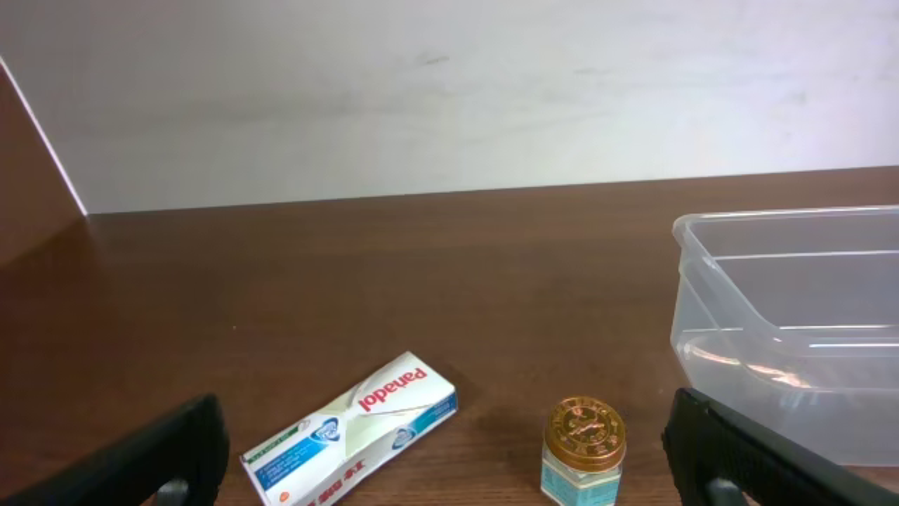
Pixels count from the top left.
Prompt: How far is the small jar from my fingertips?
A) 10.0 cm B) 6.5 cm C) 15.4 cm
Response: C

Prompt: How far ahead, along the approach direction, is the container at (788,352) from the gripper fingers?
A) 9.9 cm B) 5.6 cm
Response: A

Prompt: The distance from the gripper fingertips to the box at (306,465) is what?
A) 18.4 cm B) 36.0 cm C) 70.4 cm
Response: A

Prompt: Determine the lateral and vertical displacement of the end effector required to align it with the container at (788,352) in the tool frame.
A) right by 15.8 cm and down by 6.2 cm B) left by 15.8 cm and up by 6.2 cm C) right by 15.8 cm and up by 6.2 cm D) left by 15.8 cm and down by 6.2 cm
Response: A

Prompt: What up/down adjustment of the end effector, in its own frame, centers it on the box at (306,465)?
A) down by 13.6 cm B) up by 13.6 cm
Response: A

